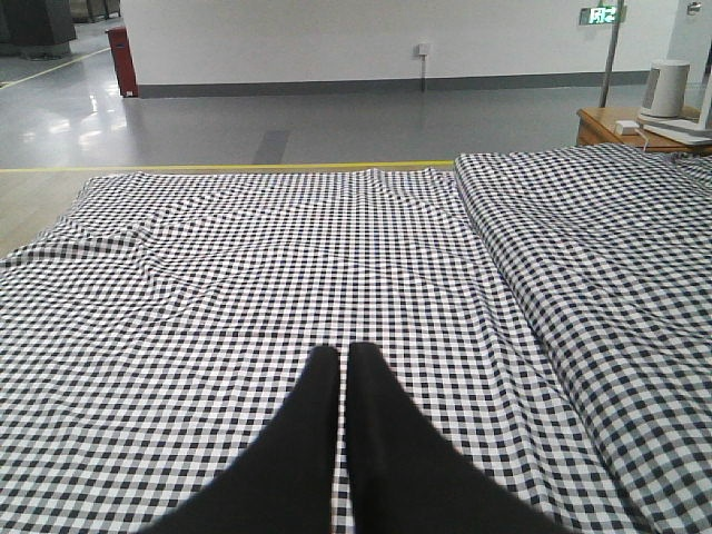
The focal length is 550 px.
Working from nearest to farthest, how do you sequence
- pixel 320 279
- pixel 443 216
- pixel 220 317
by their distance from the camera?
1. pixel 220 317
2. pixel 320 279
3. pixel 443 216

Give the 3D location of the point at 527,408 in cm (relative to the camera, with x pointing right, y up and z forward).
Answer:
(23.9, -21.4, 71.6)

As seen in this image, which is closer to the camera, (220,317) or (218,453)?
(218,453)

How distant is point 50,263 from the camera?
3.666ft

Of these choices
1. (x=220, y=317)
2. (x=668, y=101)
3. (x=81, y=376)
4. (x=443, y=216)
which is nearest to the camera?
(x=81, y=376)

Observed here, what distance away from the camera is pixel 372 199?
135.9 centimetres

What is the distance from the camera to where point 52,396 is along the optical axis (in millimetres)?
773

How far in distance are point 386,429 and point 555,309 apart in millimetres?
797

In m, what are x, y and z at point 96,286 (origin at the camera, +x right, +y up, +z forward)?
(-0.462, -0.081, 1.038)

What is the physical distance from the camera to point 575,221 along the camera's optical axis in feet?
3.518

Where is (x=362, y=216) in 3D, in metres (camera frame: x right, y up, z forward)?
(0.045, 0.062, 1.272)

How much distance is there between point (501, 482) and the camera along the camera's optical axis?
620 millimetres

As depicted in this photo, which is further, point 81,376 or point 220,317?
point 220,317

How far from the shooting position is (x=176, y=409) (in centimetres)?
74.1

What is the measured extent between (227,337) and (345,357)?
80.3 cm

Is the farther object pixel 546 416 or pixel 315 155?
pixel 315 155

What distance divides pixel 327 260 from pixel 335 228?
147mm

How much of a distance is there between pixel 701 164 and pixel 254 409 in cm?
127.2

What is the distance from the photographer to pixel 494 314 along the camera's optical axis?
0.906 meters

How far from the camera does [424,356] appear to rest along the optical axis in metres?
0.822

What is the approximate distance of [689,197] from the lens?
3.549ft

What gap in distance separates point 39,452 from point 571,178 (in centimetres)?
111.7

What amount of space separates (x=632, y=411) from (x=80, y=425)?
2.210 feet
